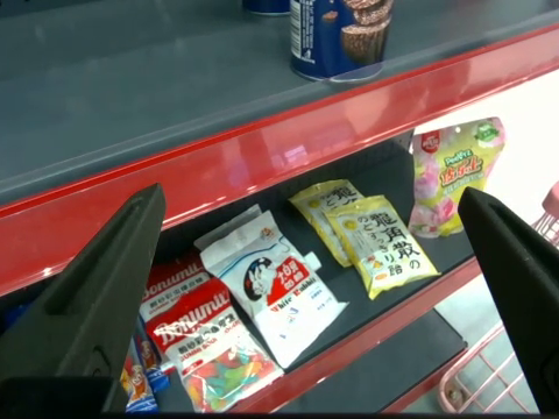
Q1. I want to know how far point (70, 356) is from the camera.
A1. Point (70, 356) sits about 7.3 cm away.

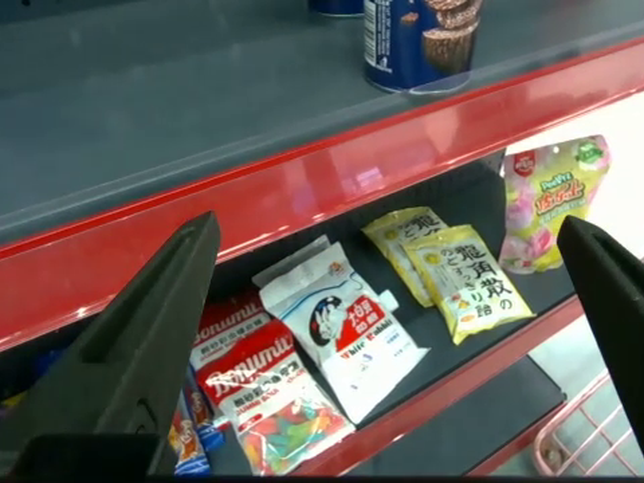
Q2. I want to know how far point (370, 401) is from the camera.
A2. Point (370, 401) sits about 53.7 cm away.

